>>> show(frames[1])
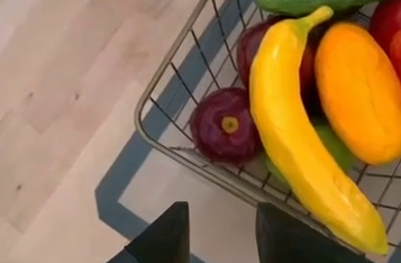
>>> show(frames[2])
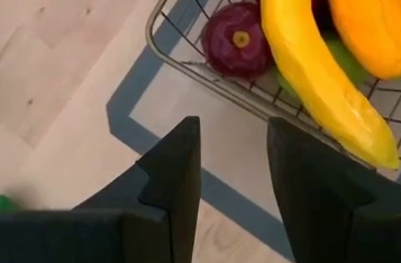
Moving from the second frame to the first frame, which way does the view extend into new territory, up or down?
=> Up
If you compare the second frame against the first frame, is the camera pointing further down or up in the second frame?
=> Down
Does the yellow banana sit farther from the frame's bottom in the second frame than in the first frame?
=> Yes
